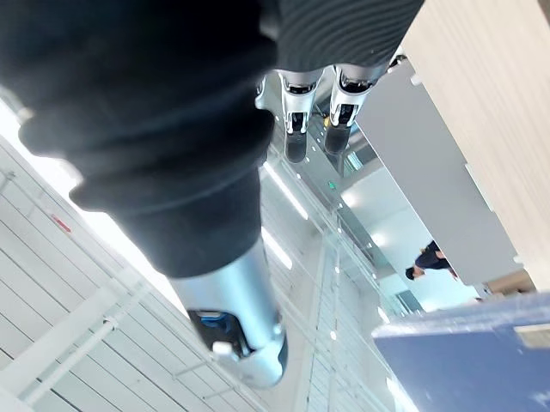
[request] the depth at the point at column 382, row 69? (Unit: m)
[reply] 0.103
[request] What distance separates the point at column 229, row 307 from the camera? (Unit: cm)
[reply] 6.7
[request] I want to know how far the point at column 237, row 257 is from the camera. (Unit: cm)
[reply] 6.3
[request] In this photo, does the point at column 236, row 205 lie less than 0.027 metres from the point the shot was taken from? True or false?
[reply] False.
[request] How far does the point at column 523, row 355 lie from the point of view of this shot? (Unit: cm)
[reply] 17.7
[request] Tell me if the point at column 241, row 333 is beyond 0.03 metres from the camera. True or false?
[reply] True.
